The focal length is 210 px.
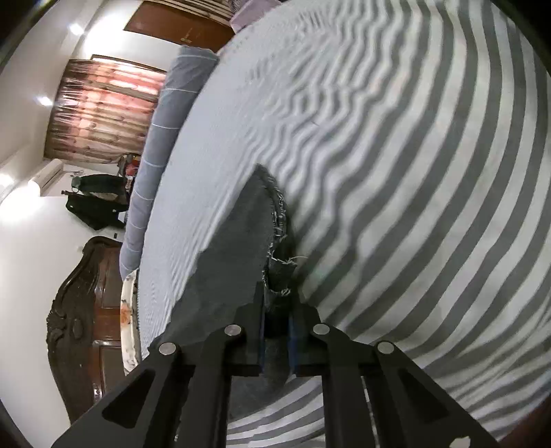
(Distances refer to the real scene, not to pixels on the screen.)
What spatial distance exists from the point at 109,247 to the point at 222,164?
2.186 meters

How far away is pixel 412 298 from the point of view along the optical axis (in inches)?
2.53

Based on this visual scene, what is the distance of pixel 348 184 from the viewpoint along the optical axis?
98 millimetres

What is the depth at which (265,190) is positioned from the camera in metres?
0.149

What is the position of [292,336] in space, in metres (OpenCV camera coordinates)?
(0.007, 0.043, 0.072)

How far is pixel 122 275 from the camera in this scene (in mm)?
1175

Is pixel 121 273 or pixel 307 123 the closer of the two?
pixel 307 123

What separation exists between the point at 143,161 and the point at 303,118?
3.490 feet

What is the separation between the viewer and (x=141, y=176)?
92.7cm

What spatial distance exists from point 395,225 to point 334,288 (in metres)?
0.041

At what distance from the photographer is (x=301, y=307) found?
93 mm

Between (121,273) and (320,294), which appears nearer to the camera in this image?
(320,294)

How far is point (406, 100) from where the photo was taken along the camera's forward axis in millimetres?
76

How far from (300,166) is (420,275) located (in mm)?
93

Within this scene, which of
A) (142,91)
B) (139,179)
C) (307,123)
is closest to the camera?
(307,123)

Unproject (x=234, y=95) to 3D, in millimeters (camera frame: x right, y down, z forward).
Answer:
(-65, -206, 291)

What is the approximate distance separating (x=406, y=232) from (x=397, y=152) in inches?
1.40

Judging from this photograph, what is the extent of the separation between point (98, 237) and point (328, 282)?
8.159 feet

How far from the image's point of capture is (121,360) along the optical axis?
0.900 m

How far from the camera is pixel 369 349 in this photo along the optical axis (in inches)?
2.42

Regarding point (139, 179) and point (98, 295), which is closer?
point (139, 179)

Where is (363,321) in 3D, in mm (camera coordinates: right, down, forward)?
(38, 42, 79)

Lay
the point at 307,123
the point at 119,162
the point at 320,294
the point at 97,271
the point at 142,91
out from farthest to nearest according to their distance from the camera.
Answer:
the point at 119,162 → the point at 142,91 → the point at 97,271 → the point at 307,123 → the point at 320,294
